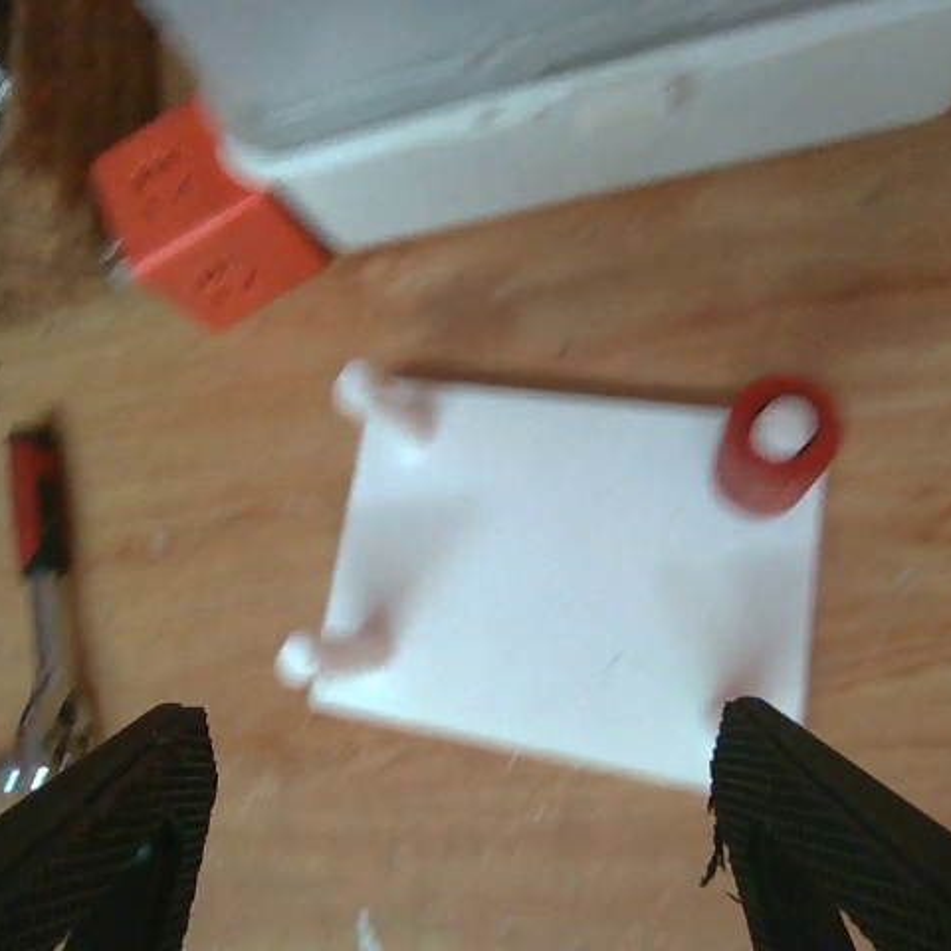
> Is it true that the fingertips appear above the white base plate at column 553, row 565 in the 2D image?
no
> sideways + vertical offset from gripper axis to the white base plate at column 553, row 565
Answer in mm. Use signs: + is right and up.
[29, -73]
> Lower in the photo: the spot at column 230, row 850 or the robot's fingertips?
the spot at column 230, row 850
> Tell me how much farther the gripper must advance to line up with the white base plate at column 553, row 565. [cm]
14.8
